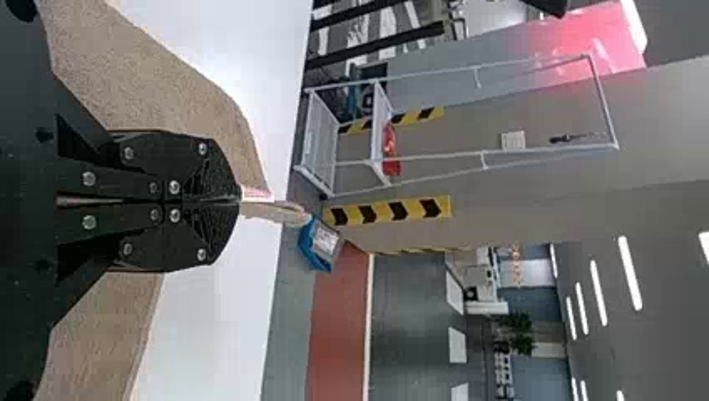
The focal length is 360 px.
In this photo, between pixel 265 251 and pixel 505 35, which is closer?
pixel 265 251

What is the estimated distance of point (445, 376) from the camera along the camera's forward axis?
5387 millimetres

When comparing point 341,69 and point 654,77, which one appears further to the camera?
point 341,69

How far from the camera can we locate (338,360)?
234.9cm

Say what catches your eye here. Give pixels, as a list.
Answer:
- towel (176, 89)

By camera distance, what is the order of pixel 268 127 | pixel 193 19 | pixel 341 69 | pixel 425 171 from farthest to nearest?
pixel 341 69 > pixel 425 171 > pixel 268 127 > pixel 193 19

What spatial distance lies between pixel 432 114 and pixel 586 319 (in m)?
8.02

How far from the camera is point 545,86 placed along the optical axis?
2.07 m

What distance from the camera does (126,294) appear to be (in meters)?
0.26

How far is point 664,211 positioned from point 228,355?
2298 mm

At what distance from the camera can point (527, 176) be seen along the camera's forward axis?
1.89 meters

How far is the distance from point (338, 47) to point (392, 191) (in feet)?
4.50

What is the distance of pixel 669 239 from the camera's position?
3875mm

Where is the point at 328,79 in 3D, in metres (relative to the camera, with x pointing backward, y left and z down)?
(-2.511, 0.217, -0.829)

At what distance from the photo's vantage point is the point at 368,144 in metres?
2.37

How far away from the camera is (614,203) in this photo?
1835 millimetres

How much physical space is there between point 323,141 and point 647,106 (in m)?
1.73

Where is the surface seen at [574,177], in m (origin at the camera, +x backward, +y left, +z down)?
(-1.792, -1.065, -0.104)
